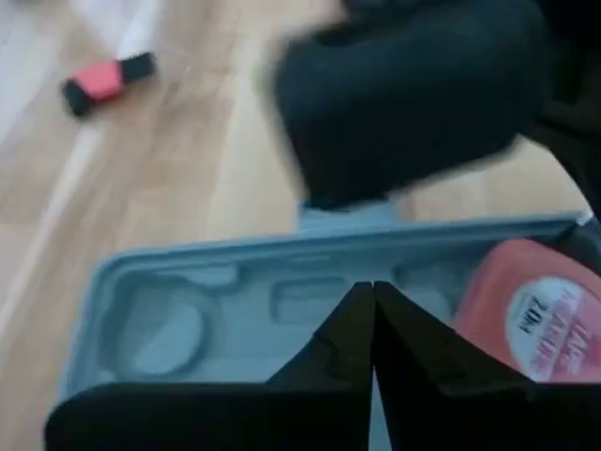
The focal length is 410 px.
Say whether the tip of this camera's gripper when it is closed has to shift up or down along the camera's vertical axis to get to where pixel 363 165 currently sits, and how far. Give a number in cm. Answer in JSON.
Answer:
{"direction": "up", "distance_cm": 2.6}

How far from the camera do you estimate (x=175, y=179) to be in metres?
0.216

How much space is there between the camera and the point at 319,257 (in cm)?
16.7

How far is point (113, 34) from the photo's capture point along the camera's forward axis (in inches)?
11.59

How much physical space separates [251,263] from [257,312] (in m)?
0.020

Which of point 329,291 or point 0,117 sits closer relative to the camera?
point 329,291

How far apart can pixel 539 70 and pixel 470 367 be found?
4.2 cm

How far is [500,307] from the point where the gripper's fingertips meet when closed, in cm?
4.7

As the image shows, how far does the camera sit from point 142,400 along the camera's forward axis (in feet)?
0.116

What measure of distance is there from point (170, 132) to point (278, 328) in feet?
0.446

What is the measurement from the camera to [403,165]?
48mm

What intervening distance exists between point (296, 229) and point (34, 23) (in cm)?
27.5

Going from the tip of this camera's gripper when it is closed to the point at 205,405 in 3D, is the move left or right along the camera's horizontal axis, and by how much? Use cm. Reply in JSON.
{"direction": "left", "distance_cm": 2.7}

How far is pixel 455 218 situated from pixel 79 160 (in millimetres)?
202

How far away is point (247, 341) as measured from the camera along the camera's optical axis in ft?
0.524

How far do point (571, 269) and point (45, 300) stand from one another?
21.3 centimetres

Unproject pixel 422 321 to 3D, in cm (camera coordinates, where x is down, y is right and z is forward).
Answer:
(1.9, 2.4, 7.8)

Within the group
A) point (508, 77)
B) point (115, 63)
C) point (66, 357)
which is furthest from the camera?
point (115, 63)

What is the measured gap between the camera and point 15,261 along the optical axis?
20.3 cm

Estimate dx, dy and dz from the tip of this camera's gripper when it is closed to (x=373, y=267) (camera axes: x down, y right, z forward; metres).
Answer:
(-0.002, 0.012, 0.059)

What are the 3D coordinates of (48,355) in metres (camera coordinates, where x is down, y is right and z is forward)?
(0.054, -0.104, 0.175)

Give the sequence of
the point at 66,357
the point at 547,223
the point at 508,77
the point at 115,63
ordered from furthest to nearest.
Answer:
the point at 115,63 → the point at 66,357 → the point at 547,223 → the point at 508,77

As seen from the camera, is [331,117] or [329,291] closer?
[331,117]

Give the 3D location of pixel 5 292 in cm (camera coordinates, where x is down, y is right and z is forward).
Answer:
(3.1, -13.4, 19.4)

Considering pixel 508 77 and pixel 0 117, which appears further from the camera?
pixel 0 117

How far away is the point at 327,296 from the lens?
0.165 metres

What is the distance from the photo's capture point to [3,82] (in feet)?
0.917
